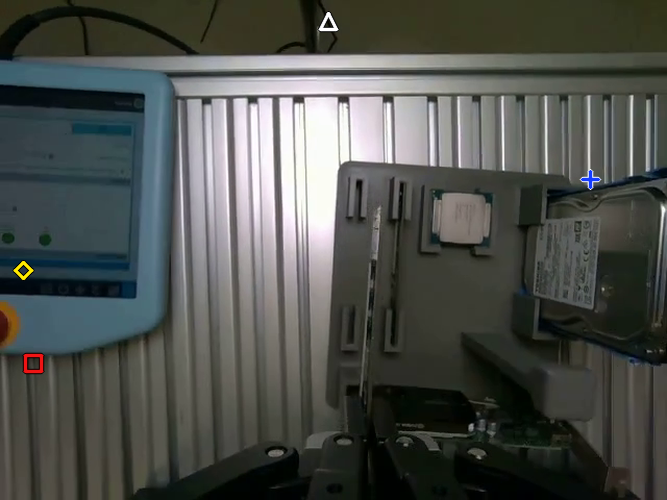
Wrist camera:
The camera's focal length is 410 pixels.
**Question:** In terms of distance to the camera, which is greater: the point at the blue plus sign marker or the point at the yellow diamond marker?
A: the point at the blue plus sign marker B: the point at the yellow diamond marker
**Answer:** A

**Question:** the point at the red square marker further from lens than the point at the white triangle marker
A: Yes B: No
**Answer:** B

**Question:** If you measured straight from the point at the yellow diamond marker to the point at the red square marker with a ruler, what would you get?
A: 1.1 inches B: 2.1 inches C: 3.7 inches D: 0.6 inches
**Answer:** C

